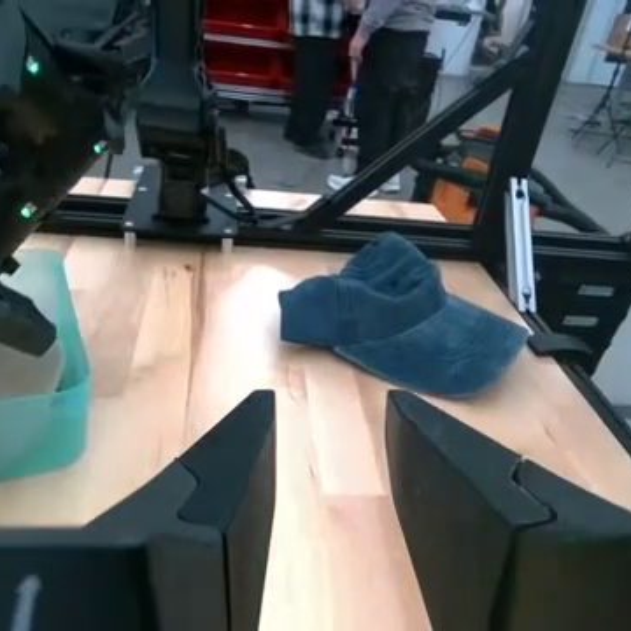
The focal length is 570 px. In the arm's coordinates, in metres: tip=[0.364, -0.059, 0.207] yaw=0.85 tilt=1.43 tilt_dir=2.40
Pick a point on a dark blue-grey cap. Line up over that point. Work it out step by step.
Dark blue-grey cap: at (379, 314)
Where the gripper would land: below the picture
Offset right in the picture ≈ 0.091 m
Offset up in the picture ≈ 0.341 m
Picture right, in the arm's axes = (cos(yaw), sin(yaw)) = (cos(0.85), sin(0.85)) = (0.660, 0.751)
Picture up, in the arm's axes = (-sin(yaw), cos(yaw)) = (-0.751, 0.660)
Move = offset right × picture right + offset up × picture up = 0.091 × (0.660, 0.751) + 0.341 × (-0.751, 0.660) = (-0.196, 0.293) m
New position = tip + move = (0.364, -0.059) + (-0.196, 0.293) = (0.168, 0.234) m
Length of the move = √((-0.196)² + 0.293²) = 0.353 m
Already lined up (within 0.02 m)? 0.353 ≥ 0.02, so no
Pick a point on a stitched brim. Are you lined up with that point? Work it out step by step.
Stitched brim: at (454, 353)
Where the gripper would land: below the picture
Offset right in the picture ≈ 0.153 m
Offset up in the picture ≈ 0.314 m
Picture right, in the arm's axes = (cos(yaw), sin(yaw)) = (cos(0.85), sin(0.85)) = (0.660, 0.751)
Picture up, in the arm's axes = (-sin(yaw), cos(yaw)) = (-0.751, 0.660)
Move = offset right × picture right + offset up × picture up = 0.153 × (0.660, 0.751) + 0.314 × (-0.751, 0.660) = (-0.135, 0.322) m
New position = tip + move = (0.364, -0.059) + (-0.135, 0.322) = (0.229, 0.263) m
Length of the move = √((-0.135)² + 0.322²) = 0.349 m
Lined up (within 0.02 m)? 0.349 ≥ 0.02, so no
